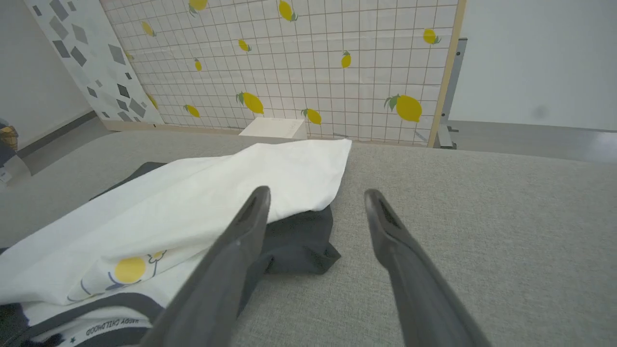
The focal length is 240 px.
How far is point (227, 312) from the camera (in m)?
0.07
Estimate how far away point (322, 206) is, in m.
0.24
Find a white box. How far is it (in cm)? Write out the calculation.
Pixel: (264, 126)
Edges: (247, 126), (305, 129)
Size in the image = √((305 − 247)² + (129 − 126)²) = 58 px
Physical size ≈ 23.9 cm
Distance = focal length × physical size / size in the image = 240 × 23.9 / 58 = 98.9 cm
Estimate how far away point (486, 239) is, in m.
0.22
